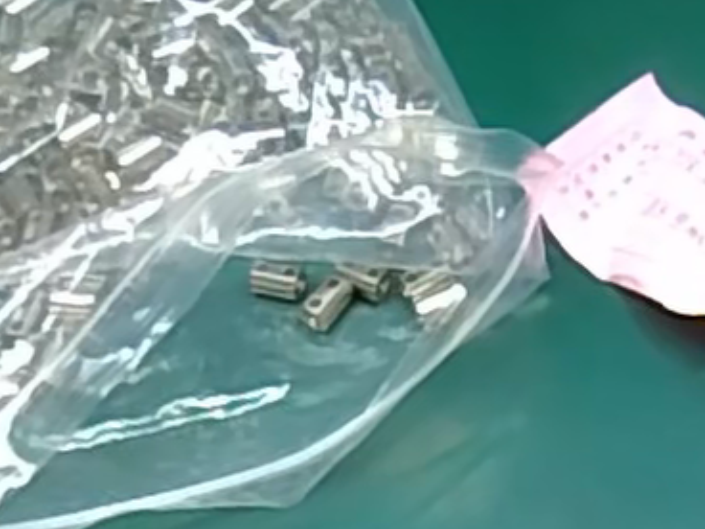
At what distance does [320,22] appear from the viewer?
1.410 ft

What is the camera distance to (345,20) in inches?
16.87

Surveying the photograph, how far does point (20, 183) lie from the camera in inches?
15.35

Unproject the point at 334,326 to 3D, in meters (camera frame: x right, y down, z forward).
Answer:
(-0.005, 0.017, 0.366)

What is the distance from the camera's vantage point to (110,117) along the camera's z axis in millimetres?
401

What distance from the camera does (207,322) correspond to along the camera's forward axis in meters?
0.367

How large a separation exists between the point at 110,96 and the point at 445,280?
12.4 cm

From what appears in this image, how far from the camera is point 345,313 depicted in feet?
1.204

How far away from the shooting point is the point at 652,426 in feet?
1.101

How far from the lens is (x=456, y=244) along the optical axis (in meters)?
0.367

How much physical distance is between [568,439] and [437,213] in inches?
2.99

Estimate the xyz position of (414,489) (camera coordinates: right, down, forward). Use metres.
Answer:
(0.016, 0.057, 0.332)

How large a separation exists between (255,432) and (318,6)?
0.521ft

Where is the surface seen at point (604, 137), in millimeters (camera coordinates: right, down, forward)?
(77, -39, 389)

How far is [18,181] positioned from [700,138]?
205mm

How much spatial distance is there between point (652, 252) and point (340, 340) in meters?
0.091

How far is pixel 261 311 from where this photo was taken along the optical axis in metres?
0.368

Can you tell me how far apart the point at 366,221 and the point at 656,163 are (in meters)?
0.089
